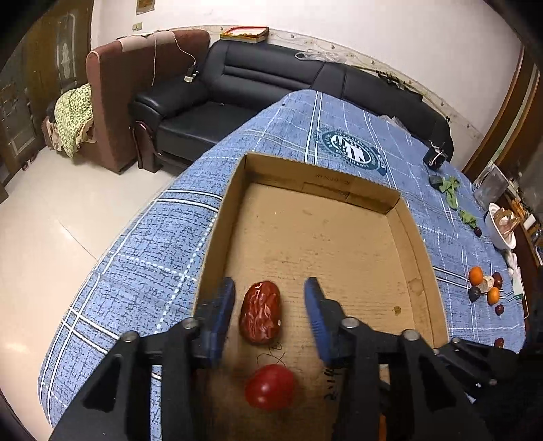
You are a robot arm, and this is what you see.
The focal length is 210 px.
[INFO] range to the point at (325, 150): 322 millimeters
[INFO] the point at (209, 61) depth beyond the point at (265, 137): 786 millimeters
[INFO] closer: the point at (218, 185) or the point at (343, 100): The point at (218, 185)
[INFO] Euclidean the point at (209, 61)–the point at (325, 150): 1387 millimeters
[INFO] Euclidean the point at (174, 307)–the point at (343, 100): 1338 millimeters
[INFO] distance camera to the point at (407, 241): 208 millimeters
[INFO] the point at (174, 307) depth estimate: 133 millimeters
